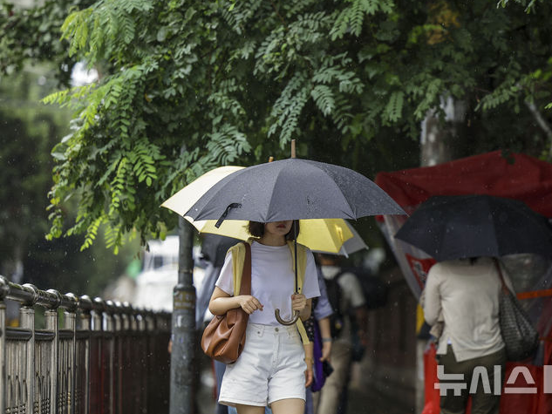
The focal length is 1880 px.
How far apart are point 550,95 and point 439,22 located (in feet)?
4.03

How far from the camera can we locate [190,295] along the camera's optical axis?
1801 centimetres

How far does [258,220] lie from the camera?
9.73 metres

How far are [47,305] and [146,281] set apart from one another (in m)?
57.9

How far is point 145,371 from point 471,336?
17.4ft

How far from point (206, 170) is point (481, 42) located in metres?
2.80

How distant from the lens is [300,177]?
10.4 m

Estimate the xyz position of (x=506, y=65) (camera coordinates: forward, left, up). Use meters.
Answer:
(17.10, -2.09, 1.28)

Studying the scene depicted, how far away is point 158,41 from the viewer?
1670 centimetres

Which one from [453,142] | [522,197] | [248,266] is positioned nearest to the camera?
[248,266]

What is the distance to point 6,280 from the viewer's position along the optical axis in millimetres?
8201

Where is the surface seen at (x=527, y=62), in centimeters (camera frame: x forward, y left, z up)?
(1789, -238, 137)

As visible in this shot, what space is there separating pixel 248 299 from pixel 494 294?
196 inches

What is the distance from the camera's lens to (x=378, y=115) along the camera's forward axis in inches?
667

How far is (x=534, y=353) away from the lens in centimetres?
1533

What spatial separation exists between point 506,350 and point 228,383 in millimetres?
4839

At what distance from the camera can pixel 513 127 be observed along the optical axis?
63.2 feet

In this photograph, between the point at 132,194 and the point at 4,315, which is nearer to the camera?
the point at 4,315

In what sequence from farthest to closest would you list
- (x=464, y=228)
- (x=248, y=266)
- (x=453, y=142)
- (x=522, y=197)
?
(x=453, y=142) → (x=522, y=197) → (x=464, y=228) → (x=248, y=266)

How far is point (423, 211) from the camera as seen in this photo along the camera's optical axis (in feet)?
52.6

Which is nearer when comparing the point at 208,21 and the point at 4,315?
the point at 4,315

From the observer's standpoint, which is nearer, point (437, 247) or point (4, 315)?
point (4, 315)

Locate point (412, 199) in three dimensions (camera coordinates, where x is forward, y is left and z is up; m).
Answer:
(18.44, -1.34, 0.08)
